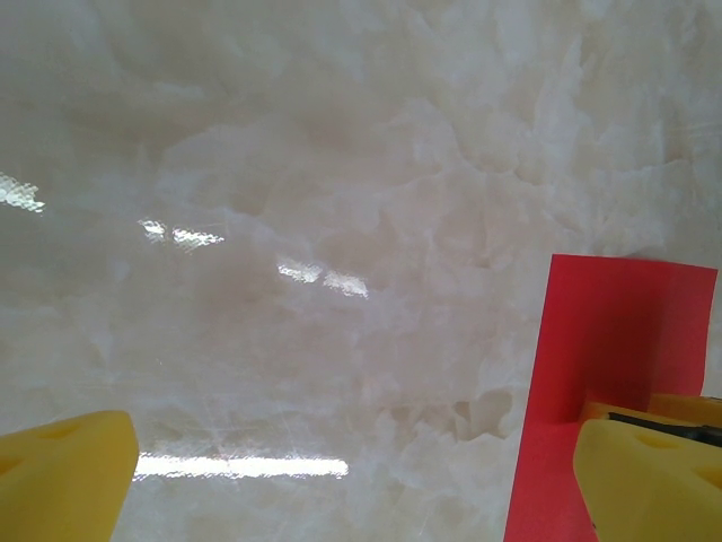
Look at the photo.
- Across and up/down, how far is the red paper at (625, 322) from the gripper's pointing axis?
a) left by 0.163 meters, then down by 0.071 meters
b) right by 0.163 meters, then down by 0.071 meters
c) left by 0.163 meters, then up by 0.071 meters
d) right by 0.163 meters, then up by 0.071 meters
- b
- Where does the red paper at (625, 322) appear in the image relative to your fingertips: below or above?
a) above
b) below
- a
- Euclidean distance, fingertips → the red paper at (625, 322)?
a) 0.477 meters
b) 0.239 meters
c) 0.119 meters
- b
